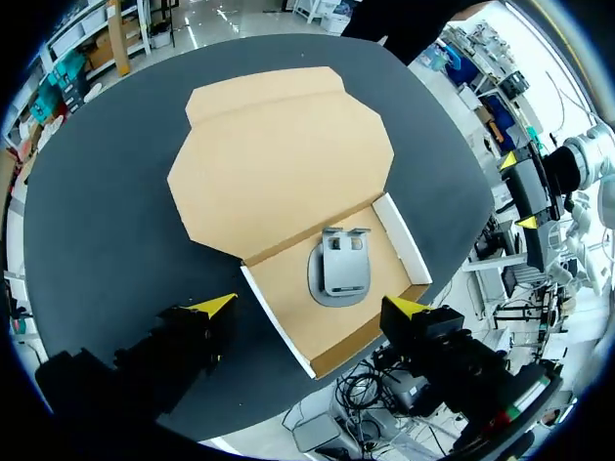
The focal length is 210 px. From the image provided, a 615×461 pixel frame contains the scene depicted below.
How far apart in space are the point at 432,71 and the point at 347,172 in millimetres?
3909

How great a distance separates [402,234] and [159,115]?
414mm

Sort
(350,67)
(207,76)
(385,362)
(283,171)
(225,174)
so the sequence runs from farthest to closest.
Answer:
(385,362) → (350,67) → (207,76) → (283,171) → (225,174)

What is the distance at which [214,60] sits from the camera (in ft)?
0.930

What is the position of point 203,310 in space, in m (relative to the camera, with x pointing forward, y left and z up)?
(0.082, 0.048, -0.037)

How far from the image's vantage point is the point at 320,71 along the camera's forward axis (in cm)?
19.6

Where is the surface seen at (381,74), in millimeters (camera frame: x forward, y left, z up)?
(394, -190, 400)

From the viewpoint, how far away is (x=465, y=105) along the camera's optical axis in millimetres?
2239

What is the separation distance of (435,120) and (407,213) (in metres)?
0.326

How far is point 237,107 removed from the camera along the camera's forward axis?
170mm

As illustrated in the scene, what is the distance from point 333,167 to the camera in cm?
21.6

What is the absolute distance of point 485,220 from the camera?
37.3cm

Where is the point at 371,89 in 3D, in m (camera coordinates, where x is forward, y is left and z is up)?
(0.359, -0.138, 0.309)

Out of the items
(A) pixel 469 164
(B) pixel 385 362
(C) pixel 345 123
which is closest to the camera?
(C) pixel 345 123

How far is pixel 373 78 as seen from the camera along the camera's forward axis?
375mm

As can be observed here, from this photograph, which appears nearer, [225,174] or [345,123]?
[225,174]

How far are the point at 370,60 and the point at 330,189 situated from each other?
488mm

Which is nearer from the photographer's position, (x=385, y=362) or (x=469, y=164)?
(x=469, y=164)

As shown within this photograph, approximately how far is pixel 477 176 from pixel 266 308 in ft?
1.934

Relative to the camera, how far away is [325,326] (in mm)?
231

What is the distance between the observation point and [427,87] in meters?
1.927

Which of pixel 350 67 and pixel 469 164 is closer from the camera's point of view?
pixel 350 67

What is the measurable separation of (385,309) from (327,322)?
15.2 centimetres
